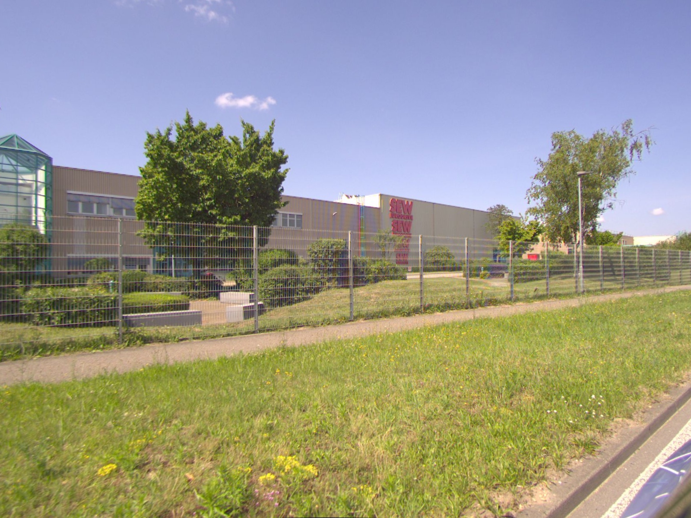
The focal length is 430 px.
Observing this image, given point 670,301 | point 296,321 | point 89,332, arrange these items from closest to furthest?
point 89,332 < point 296,321 < point 670,301

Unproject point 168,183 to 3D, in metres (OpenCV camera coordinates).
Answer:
(-7.80, -3.18, 18.47)

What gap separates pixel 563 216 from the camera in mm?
25172

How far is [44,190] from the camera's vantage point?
35655mm

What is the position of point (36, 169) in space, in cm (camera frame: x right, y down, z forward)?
(-2807, -780, 3770)

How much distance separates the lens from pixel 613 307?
11.6 m

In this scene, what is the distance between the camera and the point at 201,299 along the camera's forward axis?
20807 millimetres

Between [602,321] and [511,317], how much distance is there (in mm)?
2467

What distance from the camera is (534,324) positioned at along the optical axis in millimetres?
8935

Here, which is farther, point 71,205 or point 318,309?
point 71,205

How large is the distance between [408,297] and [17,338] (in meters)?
8.93

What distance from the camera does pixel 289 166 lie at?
24031 mm

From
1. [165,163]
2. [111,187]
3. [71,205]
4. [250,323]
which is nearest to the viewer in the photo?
[250,323]

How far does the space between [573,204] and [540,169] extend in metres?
2.74

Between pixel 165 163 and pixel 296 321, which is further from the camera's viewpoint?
pixel 165 163

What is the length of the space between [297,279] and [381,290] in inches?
124

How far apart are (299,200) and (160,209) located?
121 feet

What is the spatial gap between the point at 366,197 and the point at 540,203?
46.5 meters

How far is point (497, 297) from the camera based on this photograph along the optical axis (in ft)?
46.1

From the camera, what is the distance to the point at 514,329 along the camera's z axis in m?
8.42

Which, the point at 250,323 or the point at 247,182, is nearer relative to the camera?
the point at 250,323

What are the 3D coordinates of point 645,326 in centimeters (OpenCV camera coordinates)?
(584, 126, 864)

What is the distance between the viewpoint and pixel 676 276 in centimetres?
2608
